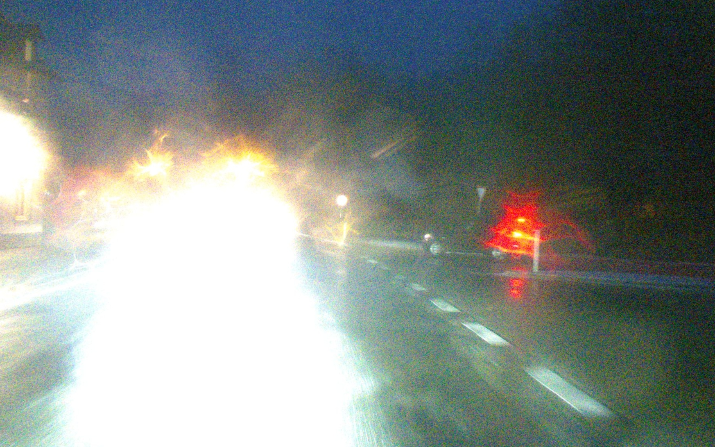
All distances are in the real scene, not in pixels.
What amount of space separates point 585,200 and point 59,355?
1223 inches

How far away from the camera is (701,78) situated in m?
32.7

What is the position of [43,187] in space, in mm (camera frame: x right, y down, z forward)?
(-18028, -1961, 37824)

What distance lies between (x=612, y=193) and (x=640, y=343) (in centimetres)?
2972

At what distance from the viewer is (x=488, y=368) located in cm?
688

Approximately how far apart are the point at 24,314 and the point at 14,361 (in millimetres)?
3669

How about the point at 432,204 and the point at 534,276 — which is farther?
the point at 432,204

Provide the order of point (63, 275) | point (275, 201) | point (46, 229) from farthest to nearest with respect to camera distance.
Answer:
point (275, 201), point (46, 229), point (63, 275)

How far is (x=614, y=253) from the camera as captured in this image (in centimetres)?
3181

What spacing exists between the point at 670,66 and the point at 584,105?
908 cm

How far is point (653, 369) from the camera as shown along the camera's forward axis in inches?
278

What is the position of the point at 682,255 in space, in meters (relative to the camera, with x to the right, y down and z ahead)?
(14.80, 1.40, 30.23)

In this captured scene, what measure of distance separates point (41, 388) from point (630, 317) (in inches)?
351

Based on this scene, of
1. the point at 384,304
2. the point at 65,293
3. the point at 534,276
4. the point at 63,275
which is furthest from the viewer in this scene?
the point at 534,276

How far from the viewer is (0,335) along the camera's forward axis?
8.68m

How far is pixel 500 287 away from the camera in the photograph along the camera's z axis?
1538cm

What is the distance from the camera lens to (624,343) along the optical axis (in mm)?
8508

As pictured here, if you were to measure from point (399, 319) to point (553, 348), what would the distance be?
9.29 feet

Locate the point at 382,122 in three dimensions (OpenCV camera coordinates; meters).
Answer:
(2.03, -7.91, 54.45)

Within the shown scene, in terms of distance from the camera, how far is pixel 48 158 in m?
38.1

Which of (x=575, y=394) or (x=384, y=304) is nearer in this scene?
(x=575, y=394)

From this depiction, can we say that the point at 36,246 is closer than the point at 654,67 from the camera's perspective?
No

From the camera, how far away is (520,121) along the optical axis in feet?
124
